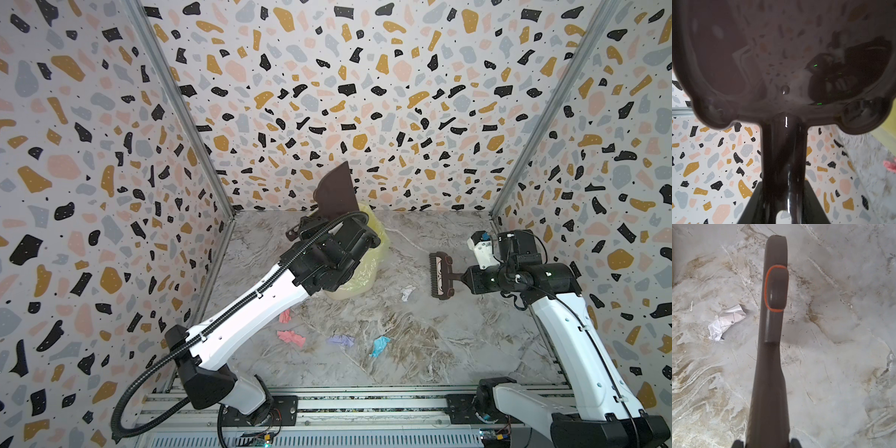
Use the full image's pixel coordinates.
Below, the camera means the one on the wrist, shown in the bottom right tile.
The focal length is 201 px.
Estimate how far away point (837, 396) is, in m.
0.31
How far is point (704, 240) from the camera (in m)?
0.38
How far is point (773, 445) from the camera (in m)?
0.08
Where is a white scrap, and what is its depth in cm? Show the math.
Position in the image: (728, 321)
Edge pixels: (709, 336), (741, 306)
Size in pixels = √((741 - 709)² + (336 - 306)²) = 44 px
Physical size ≈ 7.1 cm
Depth = focal length × physical size / size in pixels = 201 × 7.1 / 44 = 32.4 cm
